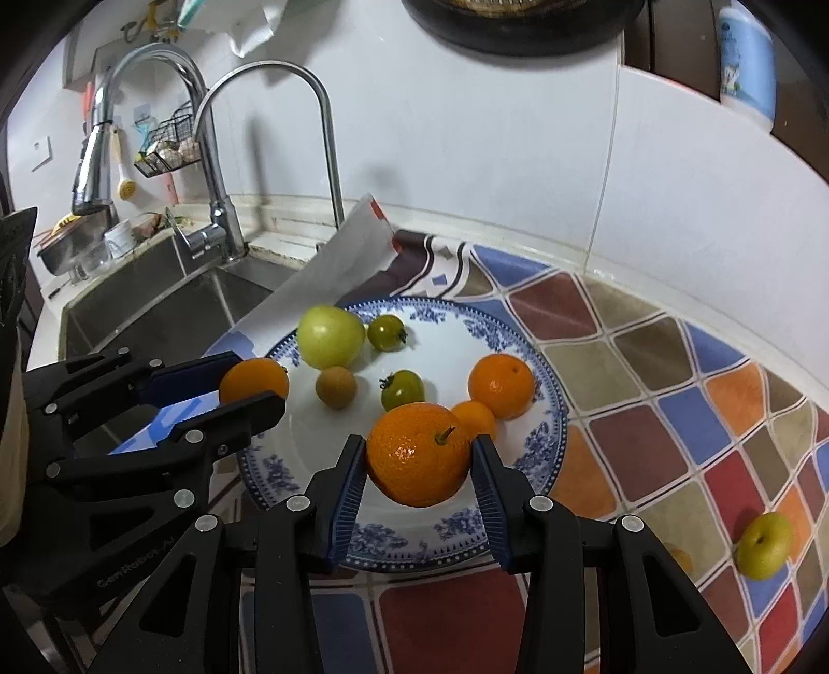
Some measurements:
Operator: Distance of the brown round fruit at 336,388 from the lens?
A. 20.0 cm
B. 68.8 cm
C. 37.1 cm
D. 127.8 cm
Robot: A. 20.0 cm
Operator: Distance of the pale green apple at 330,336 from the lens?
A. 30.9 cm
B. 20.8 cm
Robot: B. 20.8 cm
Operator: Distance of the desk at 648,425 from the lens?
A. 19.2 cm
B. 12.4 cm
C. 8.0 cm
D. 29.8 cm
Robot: A. 19.2 cm
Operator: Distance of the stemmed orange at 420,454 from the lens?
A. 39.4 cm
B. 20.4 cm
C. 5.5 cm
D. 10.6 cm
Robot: D. 10.6 cm
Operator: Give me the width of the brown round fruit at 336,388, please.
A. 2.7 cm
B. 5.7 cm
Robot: A. 2.7 cm
